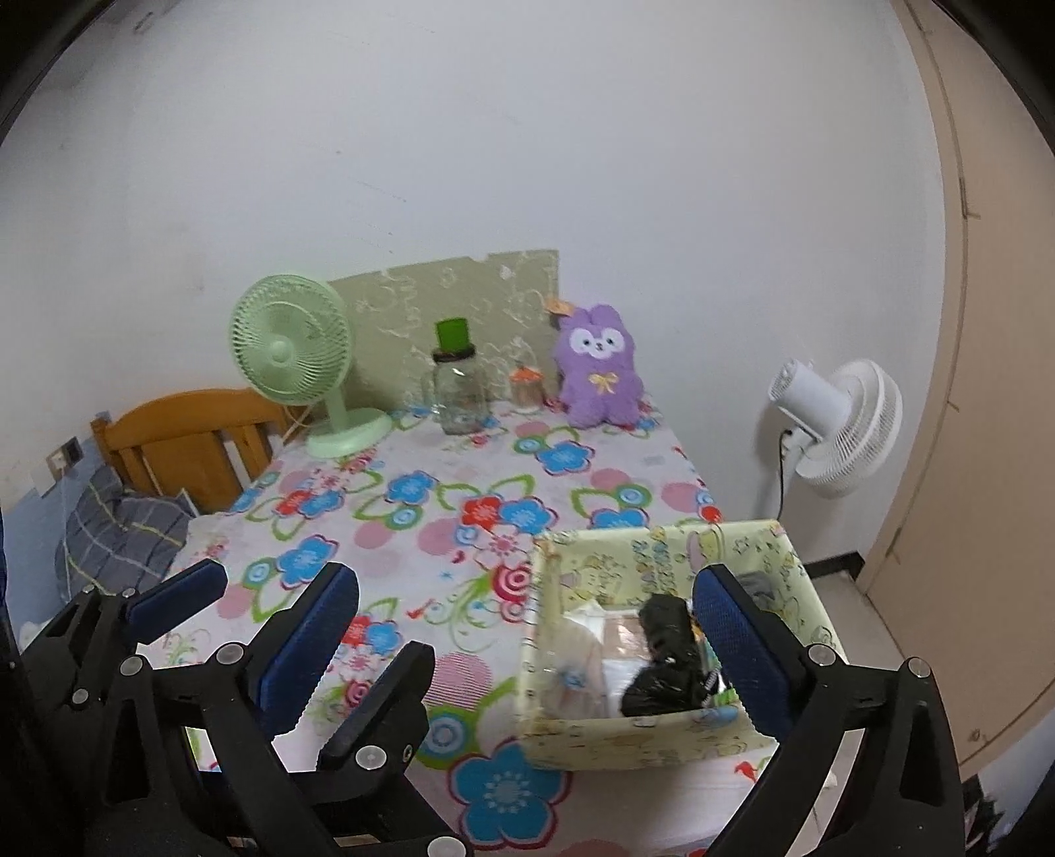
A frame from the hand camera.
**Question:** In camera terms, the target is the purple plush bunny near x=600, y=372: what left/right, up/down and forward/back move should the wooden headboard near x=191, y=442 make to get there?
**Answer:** right by 988 millimeters, then up by 101 millimeters, then back by 169 millimeters

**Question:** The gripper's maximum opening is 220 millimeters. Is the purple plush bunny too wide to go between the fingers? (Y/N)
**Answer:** N

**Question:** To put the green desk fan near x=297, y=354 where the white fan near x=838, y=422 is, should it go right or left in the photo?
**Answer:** right

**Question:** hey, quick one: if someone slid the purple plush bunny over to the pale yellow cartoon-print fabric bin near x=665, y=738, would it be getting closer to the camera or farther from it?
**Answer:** closer

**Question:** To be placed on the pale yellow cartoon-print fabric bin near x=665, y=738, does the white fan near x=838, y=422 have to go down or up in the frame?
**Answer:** down

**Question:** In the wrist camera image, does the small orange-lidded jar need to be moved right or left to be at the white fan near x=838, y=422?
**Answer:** right

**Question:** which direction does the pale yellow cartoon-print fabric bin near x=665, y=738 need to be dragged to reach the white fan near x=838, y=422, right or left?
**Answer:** right

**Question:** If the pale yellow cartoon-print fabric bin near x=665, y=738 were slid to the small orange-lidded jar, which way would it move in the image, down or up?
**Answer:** up

